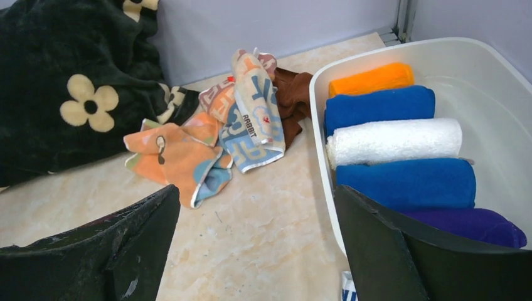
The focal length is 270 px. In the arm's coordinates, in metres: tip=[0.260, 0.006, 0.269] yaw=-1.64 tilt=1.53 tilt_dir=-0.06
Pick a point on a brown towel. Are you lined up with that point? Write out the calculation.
Brown towel: pixel (290, 81)
Where the gripper would land, going straight down: (314, 288)
Offset right in the image ~ 0.000 m
Offset up in the image ~ 0.346 m
Image right, in the arm's axes = (cos(yaw), sin(yaw)) = (cos(-1.64), sin(-1.64)) = (-0.069, -0.998)
Image up, in the arm's axes = (-sin(yaw), cos(yaw)) = (0.998, -0.069)
Move = offset right * image right + offset up * image up = 0.000 * (-0.069, -0.998) + 0.346 * (0.998, -0.069) = (0.345, -0.024) m
Goal = tip + move = (0.260, 0.006) + (0.345, -0.024) = (0.605, -0.018) m
Distance to move = sqrt(0.345**2 + (-0.024)**2) = 0.346 m
Lined up (within 0.02 m)? 0.346 >= 0.02, so no
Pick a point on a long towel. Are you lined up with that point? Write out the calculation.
Long towel: pixel (477, 224)
Where the gripper would land, going straight down: (314, 288)
Offset right in the image ~ 0.186 m
Offset up in the image ~ 0.040 m
Image right, in the arm's axes = (cos(yaw), sin(yaw)) = (cos(-1.64), sin(-1.64)) = (-0.069, -0.998)
Image up, in the arm's axes = (-sin(yaw), cos(yaw)) = (0.998, -0.069)
Move = offset right * image right + offset up * image up = 0.186 * (-0.069, -0.998) + 0.040 * (0.998, -0.069) = (0.027, -0.188) m
Goal = tip + move = (0.260, 0.006) + (0.027, -0.188) = (0.287, -0.182) m
Distance to move = sqrt(0.027**2 + (-0.188)**2) = 0.190 m
Lined up (within 0.02 m)? 0.190 >= 0.02, so no
